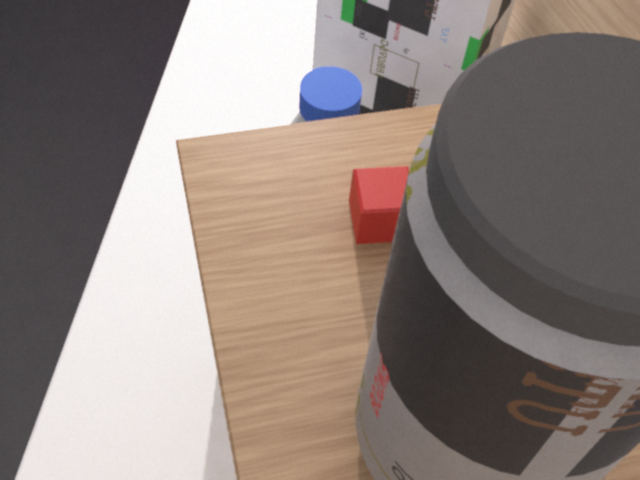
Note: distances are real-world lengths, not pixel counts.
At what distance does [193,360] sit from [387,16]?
0.219 meters

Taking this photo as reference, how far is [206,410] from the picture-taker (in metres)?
0.438

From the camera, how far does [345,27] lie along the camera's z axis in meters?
0.436

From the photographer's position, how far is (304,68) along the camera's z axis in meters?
0.602

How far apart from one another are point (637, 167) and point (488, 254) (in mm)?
36

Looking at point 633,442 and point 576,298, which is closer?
point 576,298

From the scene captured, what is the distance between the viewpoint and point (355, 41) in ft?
1.443

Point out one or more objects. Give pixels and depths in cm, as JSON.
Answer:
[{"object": "cube", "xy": [376, 202], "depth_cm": 29.9}]

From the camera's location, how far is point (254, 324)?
290 mm

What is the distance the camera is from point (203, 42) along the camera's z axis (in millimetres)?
613

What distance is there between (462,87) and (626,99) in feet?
0.112

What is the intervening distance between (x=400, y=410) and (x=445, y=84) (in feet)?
0.856

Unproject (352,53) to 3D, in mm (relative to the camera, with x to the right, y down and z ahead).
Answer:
(18, -105, 448)

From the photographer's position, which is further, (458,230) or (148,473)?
(148,473)

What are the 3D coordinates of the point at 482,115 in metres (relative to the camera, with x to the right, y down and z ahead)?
(0.033, -0.025, 0.159)

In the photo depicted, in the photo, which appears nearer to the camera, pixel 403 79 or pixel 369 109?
pixel 403 79

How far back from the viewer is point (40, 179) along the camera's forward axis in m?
1.683

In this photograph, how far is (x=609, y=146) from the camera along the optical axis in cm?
15.6
